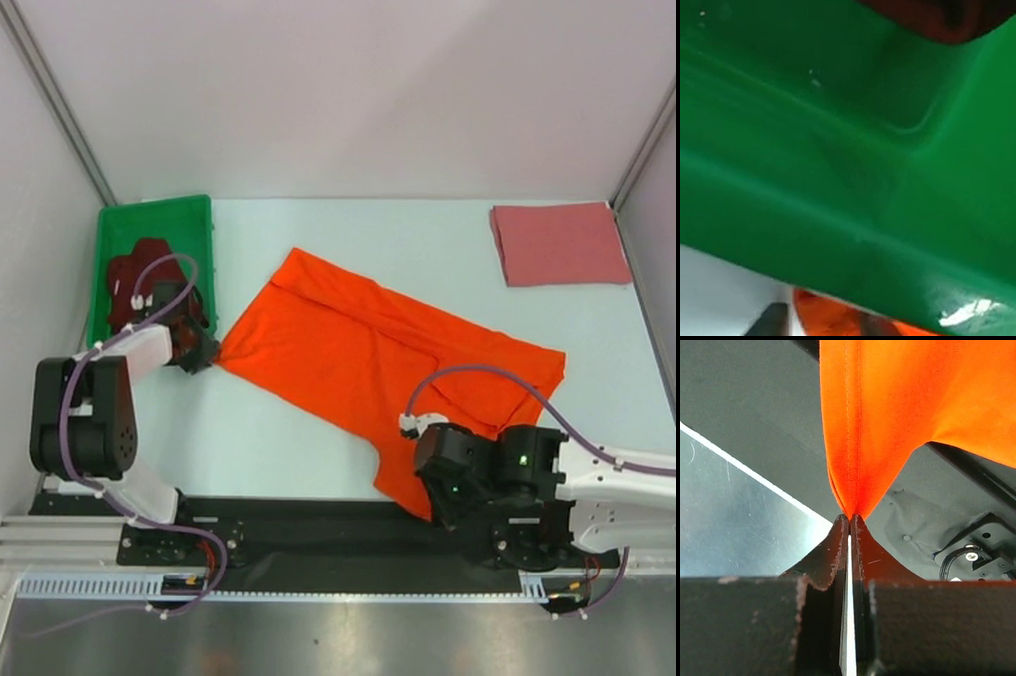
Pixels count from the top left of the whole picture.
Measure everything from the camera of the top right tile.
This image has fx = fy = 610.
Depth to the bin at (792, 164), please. roughly 8.9 cm
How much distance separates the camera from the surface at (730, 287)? roughly 14.0 cm
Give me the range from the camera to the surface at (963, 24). roughly 11.8 cm
